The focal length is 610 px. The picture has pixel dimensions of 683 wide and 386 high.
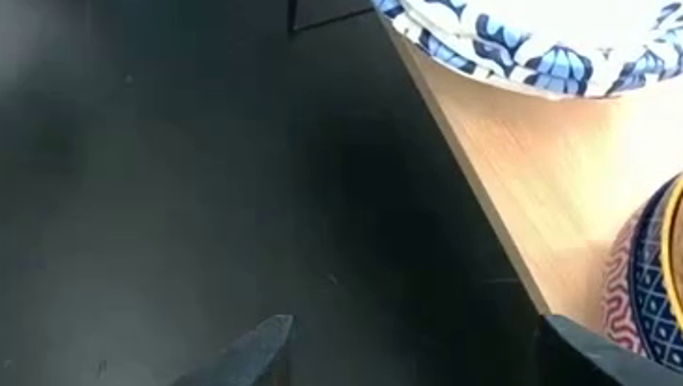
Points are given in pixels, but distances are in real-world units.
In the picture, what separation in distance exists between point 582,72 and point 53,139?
1.139 feet

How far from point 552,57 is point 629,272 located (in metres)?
0.09

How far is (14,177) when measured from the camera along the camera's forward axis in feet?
1.36

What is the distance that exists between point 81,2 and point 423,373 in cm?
37.0

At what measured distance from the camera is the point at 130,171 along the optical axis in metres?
0.42

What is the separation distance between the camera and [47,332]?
1.228 ft

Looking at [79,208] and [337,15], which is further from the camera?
[337,15]

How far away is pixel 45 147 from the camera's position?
42.5cm

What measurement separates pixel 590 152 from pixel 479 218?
5.93 inches

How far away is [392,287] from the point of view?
411 mm

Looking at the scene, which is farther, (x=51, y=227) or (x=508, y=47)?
(x=51, y=227)

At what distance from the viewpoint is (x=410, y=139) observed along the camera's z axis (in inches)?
18.12

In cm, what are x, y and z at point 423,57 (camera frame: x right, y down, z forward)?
(4.2, -6.7, 30.8)

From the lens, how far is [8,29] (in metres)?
0.46

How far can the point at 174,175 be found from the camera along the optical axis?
1.402ft

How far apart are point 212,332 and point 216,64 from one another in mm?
202

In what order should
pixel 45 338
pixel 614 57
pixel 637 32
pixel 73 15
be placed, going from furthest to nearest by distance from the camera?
pixel 73 15, pixel 45 338, pixel 637 32, pixel 614 57

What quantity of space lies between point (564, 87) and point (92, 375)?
1.021ft

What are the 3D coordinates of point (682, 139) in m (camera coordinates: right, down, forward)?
(0.175, -0.027, 0.304)

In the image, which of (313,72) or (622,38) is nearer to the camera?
(622,38)

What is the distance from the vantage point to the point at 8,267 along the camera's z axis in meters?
0.39

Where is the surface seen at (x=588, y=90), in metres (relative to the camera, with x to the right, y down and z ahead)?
(0.104, -0.043, 0.253)

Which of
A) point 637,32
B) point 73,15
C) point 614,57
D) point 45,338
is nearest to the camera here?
point 614,57
